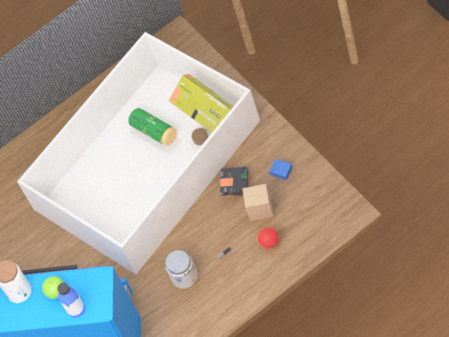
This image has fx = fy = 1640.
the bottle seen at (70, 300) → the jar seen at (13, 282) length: 16 centimetres
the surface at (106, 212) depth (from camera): 480 centimetres
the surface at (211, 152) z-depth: 470 centimetres
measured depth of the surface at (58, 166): 483 centimetres
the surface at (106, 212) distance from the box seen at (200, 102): 43 centimetres
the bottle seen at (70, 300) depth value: 420 centimetres
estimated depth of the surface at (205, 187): 477 centimetres
